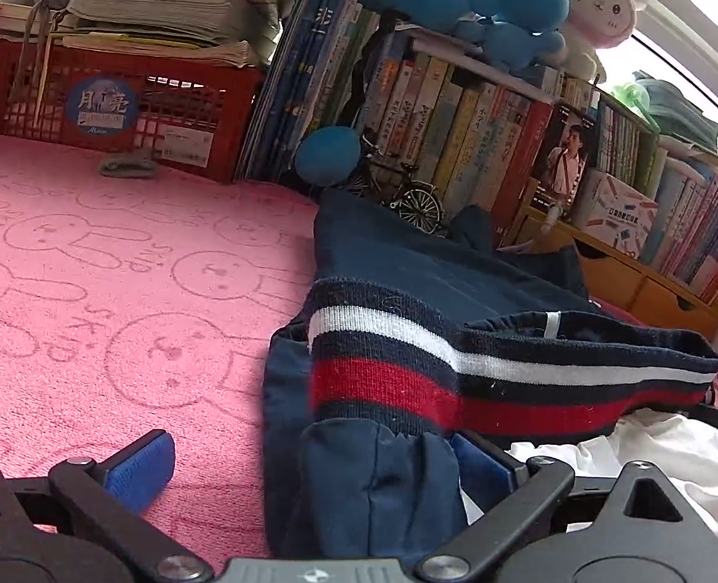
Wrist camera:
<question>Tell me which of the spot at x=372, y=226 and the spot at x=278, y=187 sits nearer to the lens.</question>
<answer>the spot at x=372, y=226</answer>
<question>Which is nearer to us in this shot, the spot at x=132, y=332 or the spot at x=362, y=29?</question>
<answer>the spot at x=132, y=332</answer>
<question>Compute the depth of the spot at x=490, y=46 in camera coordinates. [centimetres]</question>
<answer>52 cm</answer>
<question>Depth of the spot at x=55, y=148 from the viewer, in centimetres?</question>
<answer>43 cm</answer>
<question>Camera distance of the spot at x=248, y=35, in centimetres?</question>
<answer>45 cm</answer>
